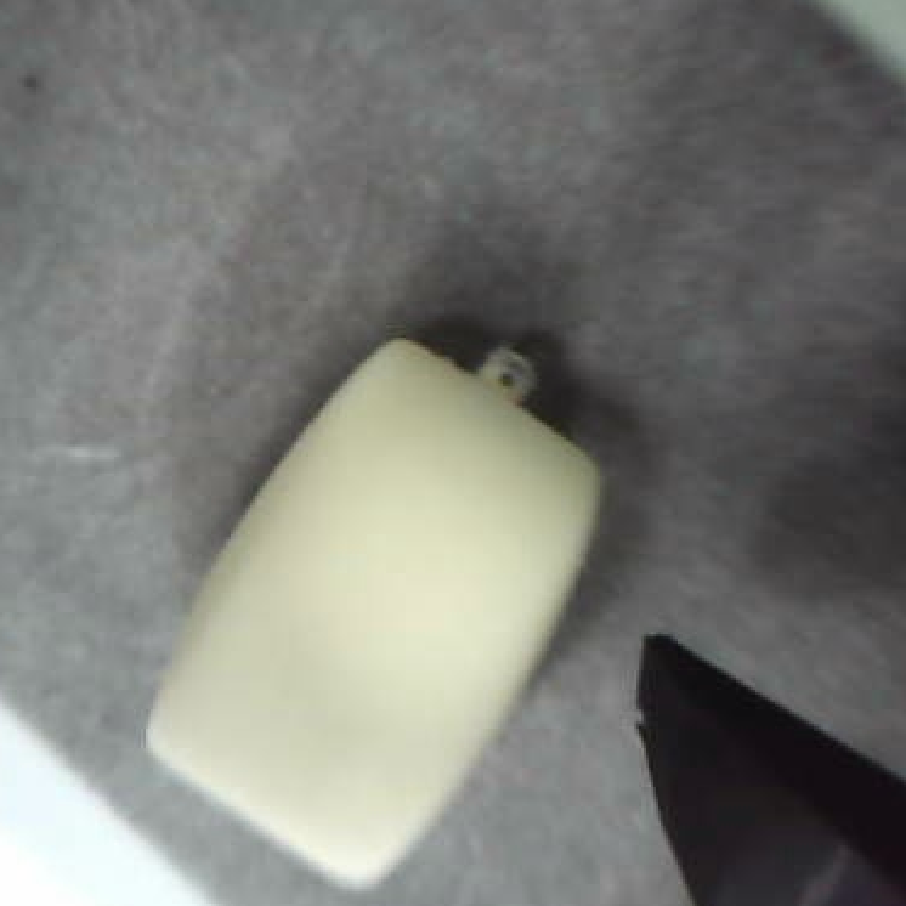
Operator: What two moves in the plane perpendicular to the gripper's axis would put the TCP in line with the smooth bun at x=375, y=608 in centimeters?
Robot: right: 0.6; up: 1.0
